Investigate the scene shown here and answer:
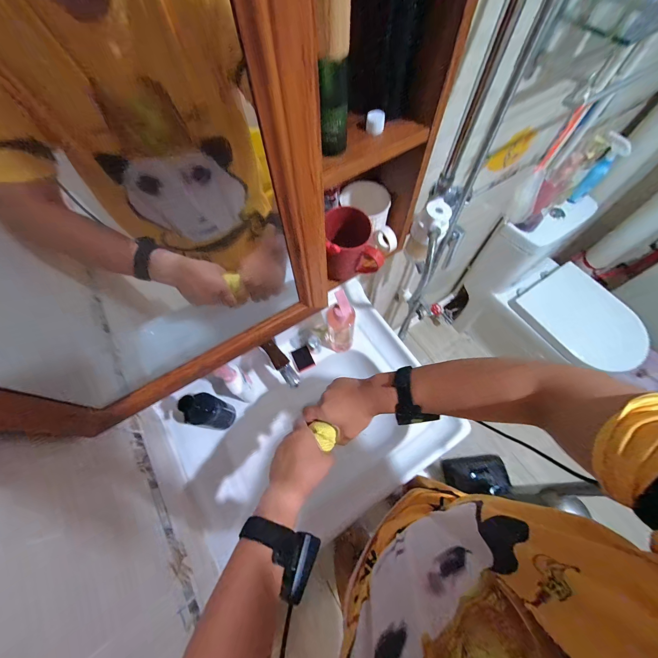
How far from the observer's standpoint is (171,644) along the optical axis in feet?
1.253

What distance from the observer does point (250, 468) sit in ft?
2.318

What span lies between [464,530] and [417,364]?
0.415m

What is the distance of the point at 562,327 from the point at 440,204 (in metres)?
1.363

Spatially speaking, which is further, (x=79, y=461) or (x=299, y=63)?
(x=79, y=461)

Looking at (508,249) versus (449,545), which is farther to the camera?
(508,249)

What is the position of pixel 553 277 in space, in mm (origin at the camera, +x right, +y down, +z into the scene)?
(1069, -244, 1329)

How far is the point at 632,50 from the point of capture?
627 mm

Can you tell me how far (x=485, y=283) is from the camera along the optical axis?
1.327m

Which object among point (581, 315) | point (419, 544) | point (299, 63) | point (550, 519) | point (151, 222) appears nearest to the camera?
point (299, 63)

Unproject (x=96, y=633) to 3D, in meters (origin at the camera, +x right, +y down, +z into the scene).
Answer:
(-0.255, 0.334, 0.306)

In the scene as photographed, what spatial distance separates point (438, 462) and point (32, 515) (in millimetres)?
1452

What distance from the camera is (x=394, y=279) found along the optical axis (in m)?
1.007

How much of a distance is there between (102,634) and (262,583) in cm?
19.6

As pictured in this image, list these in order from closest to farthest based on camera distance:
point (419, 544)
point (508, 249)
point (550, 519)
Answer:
point (550, 519), point (419, 544), point (508, 249)

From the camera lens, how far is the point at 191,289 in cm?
57.3

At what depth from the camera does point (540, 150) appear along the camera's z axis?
72.4cm

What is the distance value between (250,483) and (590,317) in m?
1.583

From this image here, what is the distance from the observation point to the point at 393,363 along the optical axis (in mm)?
767

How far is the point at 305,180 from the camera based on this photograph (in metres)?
0.265

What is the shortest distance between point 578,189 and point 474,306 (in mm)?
627

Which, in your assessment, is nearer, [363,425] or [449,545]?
[449,545]

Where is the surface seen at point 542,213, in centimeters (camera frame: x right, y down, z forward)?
(72.3, -39.1, 94.4)
